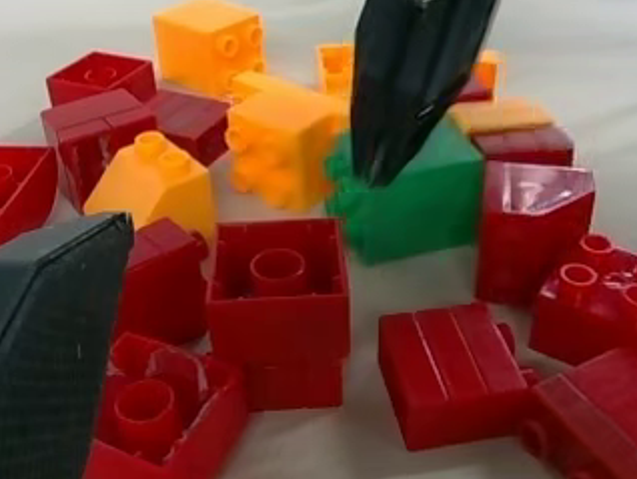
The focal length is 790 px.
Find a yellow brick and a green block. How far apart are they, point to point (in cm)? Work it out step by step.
Yellow brick: at (207, 37), depth ~ 33.2 cm
Green block: at (429, 211), depth ~ 23.6 cm
Gap across the image ~ 10.9 cm
Depth gap = 33.2 - 23.6 = 9.6 cm
Distance = sqrt(gap across the image**2 + depth gap**2) = sqrt(10.9**2 + 9.6**2) = 14.5 cm
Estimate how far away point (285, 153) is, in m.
0.250
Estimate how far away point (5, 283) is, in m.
0.071
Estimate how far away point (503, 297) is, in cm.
22.6
